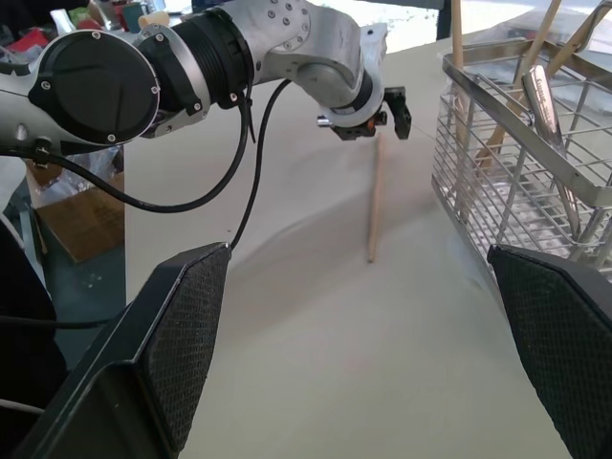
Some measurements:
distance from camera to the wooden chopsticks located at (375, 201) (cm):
39
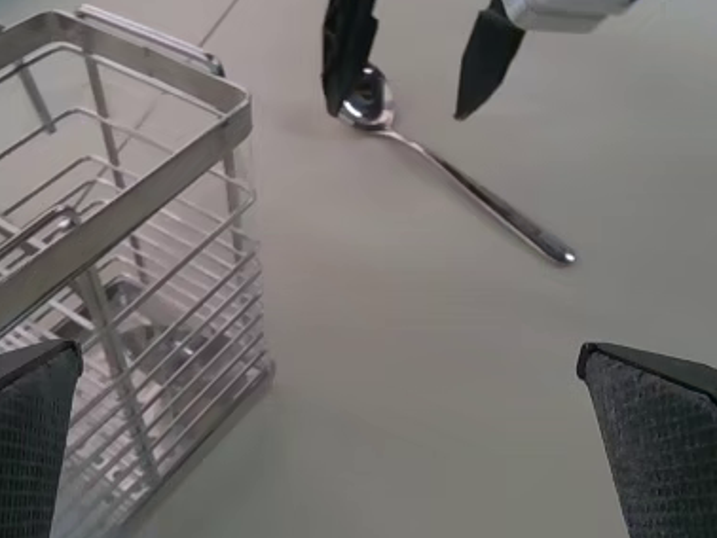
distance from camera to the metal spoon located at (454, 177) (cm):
38
